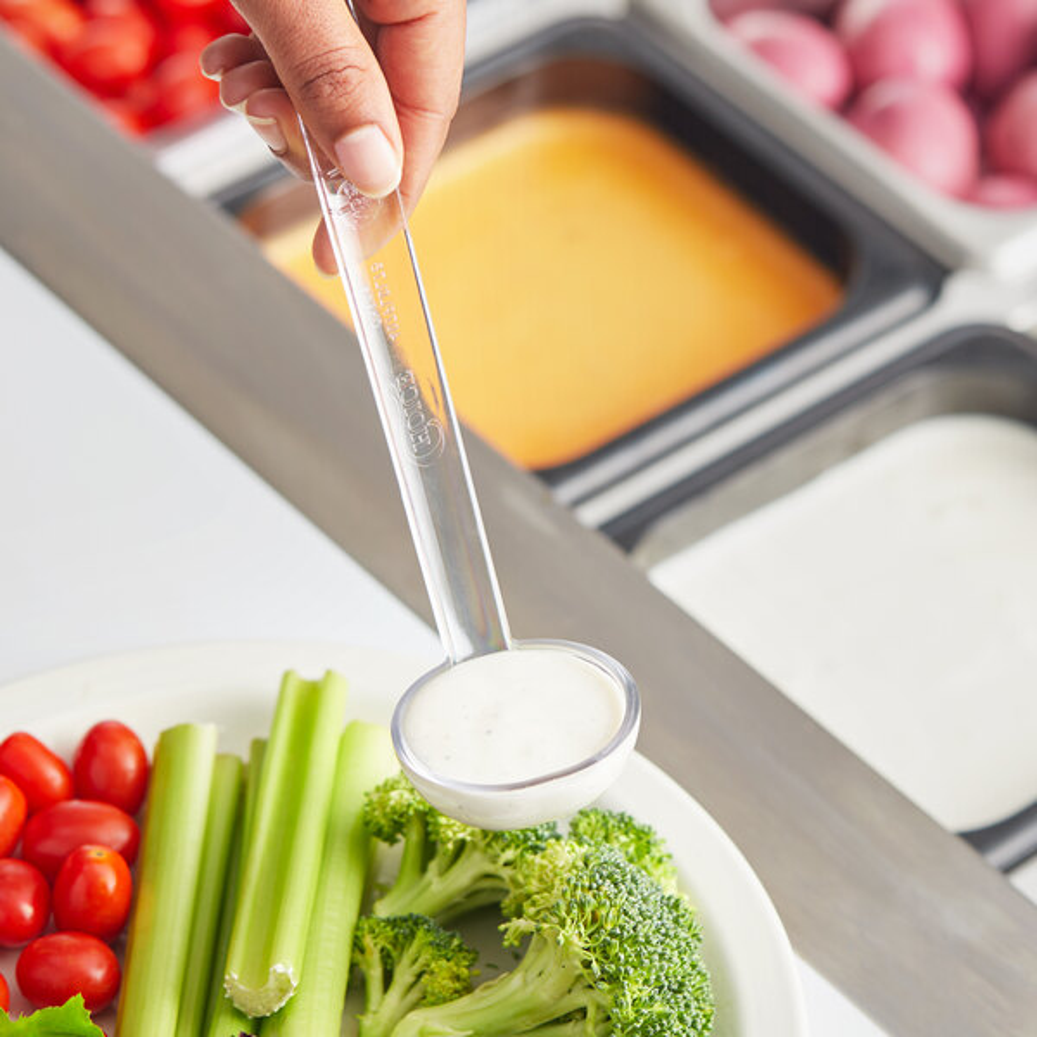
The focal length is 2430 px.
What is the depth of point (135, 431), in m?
0.674
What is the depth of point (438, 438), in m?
0.529
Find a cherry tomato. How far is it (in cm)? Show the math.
Pixel: (76, 833)
Edge pixels: (23, 840), (135, 825)
Size in pixels = √((135 − 23)² + (840 − 825)²) = 113 px
Actual size ≈ 2.6 cm
Depth = focal length × actual size ÷ size in pixels = 2430 × 2.6 ÷ 113 = 55.9 cm
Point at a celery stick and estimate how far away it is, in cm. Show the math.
Pixel: (284, 846)
Edge pixels: (253, 1015), (329, 673)
Size in pixels = √((329 − 253)² + (1015 − 673)²) = 350 px
Actual size ≈ 7.9 cm
Depth = focal length × actual size ÷ size in pixels = 2430 × 7.9 ÷ 350 = 54.8 cm
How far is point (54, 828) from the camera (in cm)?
56.4
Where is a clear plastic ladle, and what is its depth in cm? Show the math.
Pixel: (448, 510)
Edge pixels: (303, 127), (541, 816)
Size in pixels = √((541 − 303)² + (816 − 127)²) = 729 px
Actual size ≈ 15.8 cm
Depth = focal length × actual size ÷ size in pixels = 2430 × 15.8 ÷ 729 = 52.7 cm
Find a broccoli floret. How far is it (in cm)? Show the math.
Pixel: (445, 854)
Edge pixels: (368, 830), (510, 875)
Size in pixels = √((510 − 368)² + (875 − 830)²) = 149 px
Actual size ≈ 3.3 cm
Depth = focal length × actual size ÷ size in pixels = 2430 × 3.3 ÷ 149 = 53.8 cm
